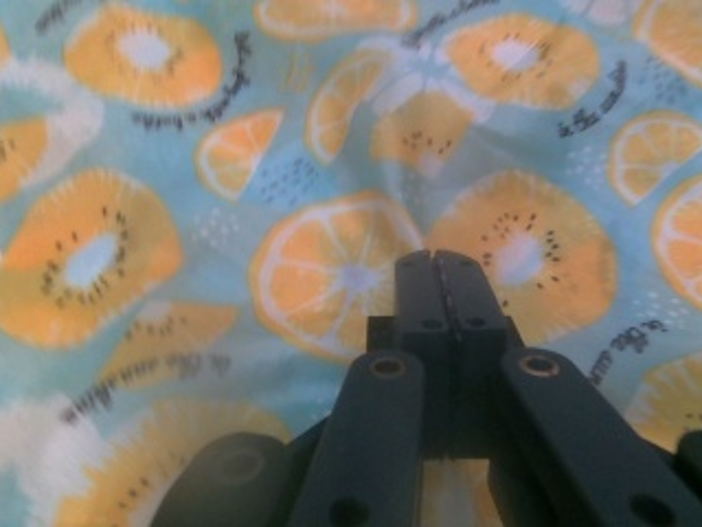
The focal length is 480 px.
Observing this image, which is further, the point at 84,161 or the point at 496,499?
the point at 84,161

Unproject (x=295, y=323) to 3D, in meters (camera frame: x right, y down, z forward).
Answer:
(-0.013, 0.015, 0.118)

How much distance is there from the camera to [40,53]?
169 mm

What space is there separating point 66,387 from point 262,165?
74 mm

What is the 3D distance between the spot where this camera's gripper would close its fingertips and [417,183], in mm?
36

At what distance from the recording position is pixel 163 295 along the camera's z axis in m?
0.124

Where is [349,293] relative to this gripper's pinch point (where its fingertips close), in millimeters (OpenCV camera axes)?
(-18, 1, 9)

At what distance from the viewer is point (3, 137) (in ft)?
0.503

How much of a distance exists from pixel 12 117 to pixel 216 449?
0.147 m

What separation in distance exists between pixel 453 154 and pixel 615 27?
77 millimetres

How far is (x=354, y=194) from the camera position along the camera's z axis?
133mm

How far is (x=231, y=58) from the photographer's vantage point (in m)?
0.160

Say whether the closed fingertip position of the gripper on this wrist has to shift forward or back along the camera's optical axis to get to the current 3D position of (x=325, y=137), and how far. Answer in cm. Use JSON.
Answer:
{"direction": "forward", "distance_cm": 3.1}

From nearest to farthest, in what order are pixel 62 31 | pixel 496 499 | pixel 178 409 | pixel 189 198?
1. pixel 496 499
2. pixel 178 409
3. pixel 189 198
4. pixel 62 31

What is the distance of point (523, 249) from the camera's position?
12.1 centimetres

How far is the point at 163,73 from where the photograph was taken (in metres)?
0.160

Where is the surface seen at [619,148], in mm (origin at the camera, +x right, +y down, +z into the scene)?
(77, -33, 131)

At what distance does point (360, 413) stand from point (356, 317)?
2.17 inches

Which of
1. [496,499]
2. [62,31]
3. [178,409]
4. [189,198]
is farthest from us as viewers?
[62,31]

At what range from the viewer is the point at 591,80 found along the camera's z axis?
0.143 m

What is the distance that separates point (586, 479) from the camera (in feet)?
0.159

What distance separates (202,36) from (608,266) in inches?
5.83

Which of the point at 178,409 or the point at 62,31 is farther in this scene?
the point at 62,31

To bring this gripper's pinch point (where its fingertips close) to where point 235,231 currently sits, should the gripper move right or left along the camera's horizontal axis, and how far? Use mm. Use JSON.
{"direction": "left", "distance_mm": 49}

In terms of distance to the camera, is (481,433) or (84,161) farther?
(84,161)

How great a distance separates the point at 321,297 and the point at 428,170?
4.8cm

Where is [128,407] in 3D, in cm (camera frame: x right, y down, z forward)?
(-5.0, 3.3, 11.2)
